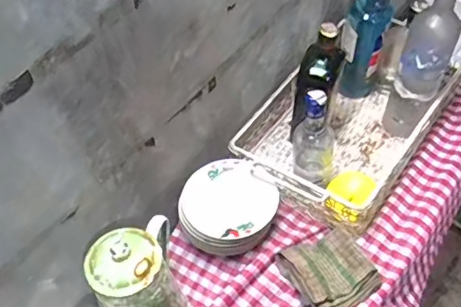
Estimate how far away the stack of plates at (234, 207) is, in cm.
81.2
